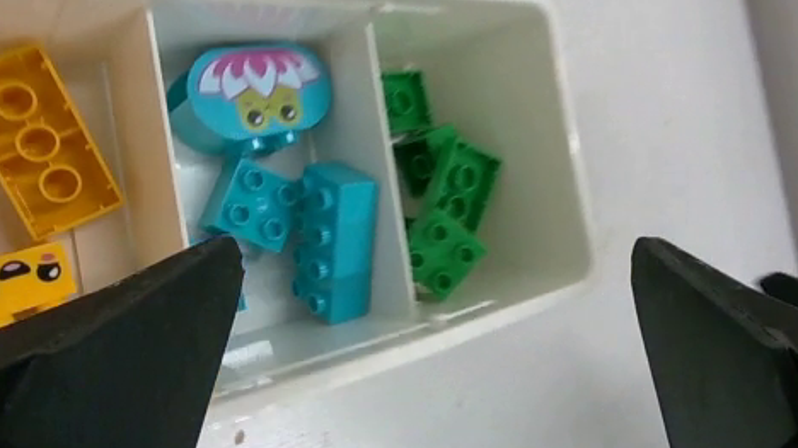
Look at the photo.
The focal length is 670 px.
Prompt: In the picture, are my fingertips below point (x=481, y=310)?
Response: No.

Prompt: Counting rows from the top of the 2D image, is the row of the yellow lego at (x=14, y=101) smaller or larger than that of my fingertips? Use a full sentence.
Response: The row number is smaller for the yellow lego at (x=14, y=101).

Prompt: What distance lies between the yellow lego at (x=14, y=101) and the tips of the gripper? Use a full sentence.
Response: The straight-line distance between the gripper tips and the yellow lego at (x=14, y=101) is 0.179 m.

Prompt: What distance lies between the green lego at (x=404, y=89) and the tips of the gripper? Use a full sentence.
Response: The straight-line distance between the gripper tips and the green lego at (x=404, y=89) is 0.211 m.

